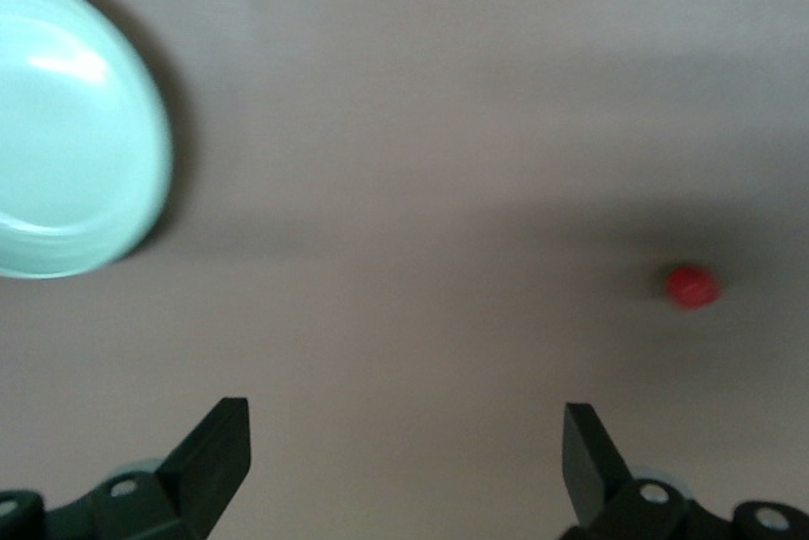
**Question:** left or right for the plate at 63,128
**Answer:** left

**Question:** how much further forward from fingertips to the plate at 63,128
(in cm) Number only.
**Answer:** 19.4

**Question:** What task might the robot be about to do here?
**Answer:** Possibly picking up a small object

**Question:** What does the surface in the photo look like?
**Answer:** It is a plain, smooth-looking greyish-beige surface with soft shadows on it.

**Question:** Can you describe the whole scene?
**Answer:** A gripper with two black fingers, open wide, is seen from above a plain greyish-beige surface. A shiny pale mint-green plate or shallow dish is partly visible at the upper left, and a small, round red object sits on the right. Nothing is held between the fingers.

